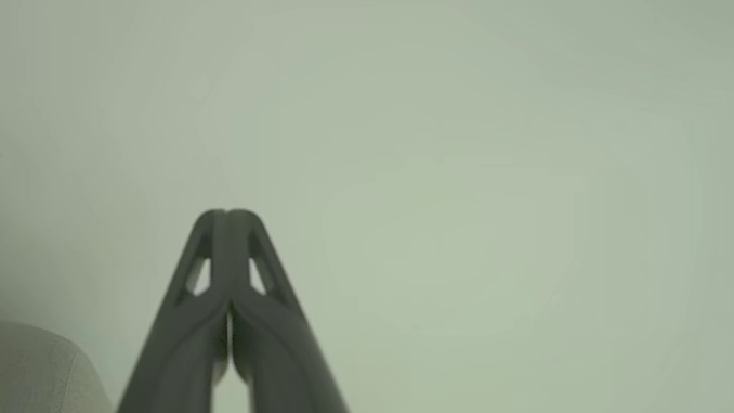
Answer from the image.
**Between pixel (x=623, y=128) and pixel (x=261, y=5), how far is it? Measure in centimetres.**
I'd say 59.9 centimetres.

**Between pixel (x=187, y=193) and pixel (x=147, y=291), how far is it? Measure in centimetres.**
I'd say 21.6 centimetres.

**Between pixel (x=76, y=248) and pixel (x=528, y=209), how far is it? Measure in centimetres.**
I'd say 75.7 centimetres.

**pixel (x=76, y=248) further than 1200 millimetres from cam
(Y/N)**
N

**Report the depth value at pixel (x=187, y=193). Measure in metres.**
It's about 0.784 metres away.

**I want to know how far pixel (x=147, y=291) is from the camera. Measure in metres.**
Looks like 0.870 metres.

